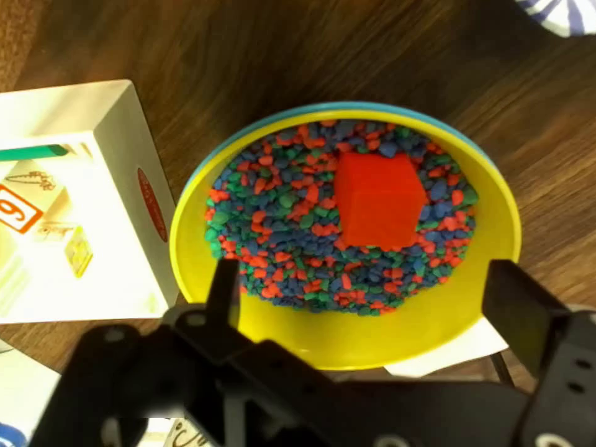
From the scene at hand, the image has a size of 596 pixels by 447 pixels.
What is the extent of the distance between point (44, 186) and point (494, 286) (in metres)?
0.261

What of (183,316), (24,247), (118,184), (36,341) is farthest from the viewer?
(36,341)

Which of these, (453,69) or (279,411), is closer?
(279,411)

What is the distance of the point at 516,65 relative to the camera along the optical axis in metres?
0.245

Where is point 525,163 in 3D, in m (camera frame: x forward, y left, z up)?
(0.282, -0.137, 0.036)

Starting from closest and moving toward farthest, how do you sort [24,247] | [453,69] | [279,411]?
1. [279,411]
2. [453,69]
3. [24,247]

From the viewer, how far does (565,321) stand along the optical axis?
0.122m

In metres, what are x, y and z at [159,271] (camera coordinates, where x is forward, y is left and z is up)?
(0.271, 0.084, -0.029)

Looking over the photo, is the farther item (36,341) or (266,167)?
(36,341)

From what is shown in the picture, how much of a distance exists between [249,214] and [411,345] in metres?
0.134

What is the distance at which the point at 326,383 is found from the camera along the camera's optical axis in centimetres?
8.6

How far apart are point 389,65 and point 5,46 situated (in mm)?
208

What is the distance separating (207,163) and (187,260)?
6.6cm

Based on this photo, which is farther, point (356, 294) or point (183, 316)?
point (356, 294)

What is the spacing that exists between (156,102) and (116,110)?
0.114 feet

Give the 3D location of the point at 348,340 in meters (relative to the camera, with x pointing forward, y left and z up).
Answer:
(0.304, -0.033, -0.078)

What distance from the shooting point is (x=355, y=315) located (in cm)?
31.2

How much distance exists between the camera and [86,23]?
232 mm

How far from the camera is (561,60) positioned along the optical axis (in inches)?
9.58

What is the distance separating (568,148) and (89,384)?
11.15 inches

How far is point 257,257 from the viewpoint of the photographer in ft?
0.872

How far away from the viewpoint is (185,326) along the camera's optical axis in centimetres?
11.0

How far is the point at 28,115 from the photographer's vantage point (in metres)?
0.227
